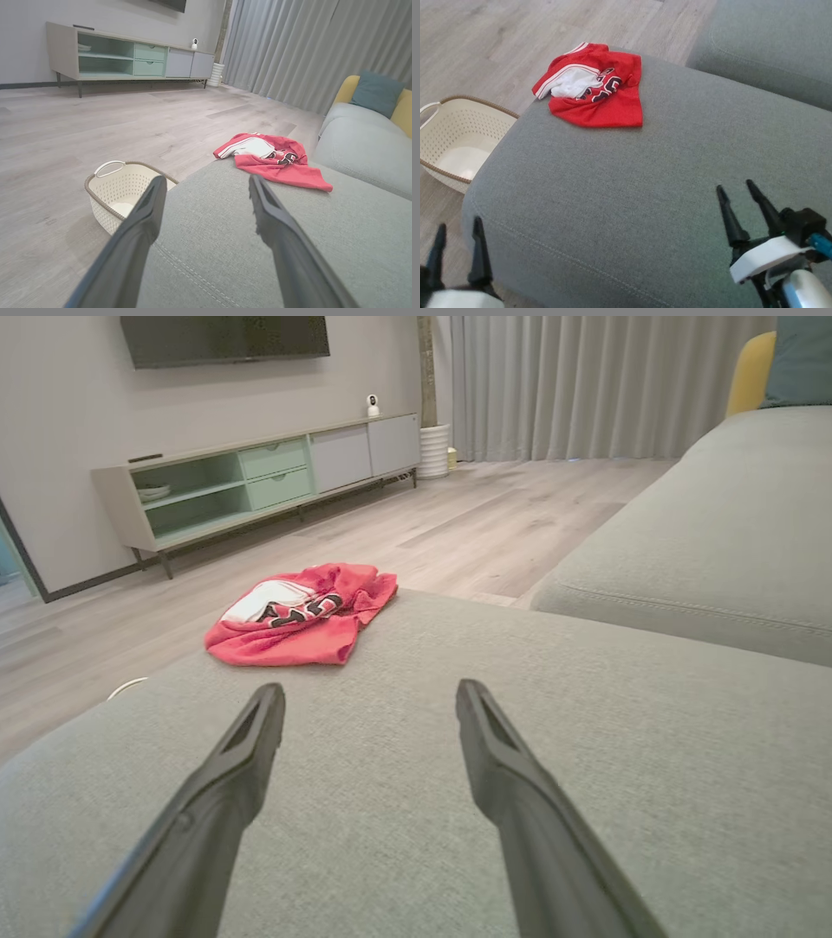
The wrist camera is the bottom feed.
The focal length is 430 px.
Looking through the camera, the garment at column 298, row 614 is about 435 millimetres away.
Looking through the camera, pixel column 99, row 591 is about 1868 millimetres away.
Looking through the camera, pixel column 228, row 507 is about 2239 millimetres away.
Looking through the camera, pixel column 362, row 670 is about 359 millimetres away.
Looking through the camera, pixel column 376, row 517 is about 2515 millimetres away.
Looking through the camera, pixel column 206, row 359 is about 2138 millimetres away.
